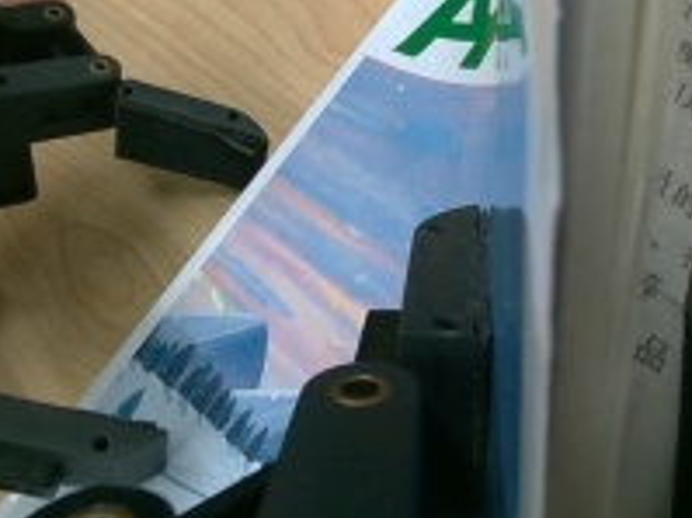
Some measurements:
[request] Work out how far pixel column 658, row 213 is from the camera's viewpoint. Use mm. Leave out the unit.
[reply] 56
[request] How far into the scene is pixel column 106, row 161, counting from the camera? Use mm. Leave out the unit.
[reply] 261
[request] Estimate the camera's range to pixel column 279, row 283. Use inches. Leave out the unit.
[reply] 8.0
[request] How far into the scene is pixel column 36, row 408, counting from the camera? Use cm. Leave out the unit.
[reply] 16.8
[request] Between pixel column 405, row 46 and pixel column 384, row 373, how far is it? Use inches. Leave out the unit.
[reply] 6.2
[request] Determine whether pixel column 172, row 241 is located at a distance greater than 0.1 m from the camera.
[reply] Yes.
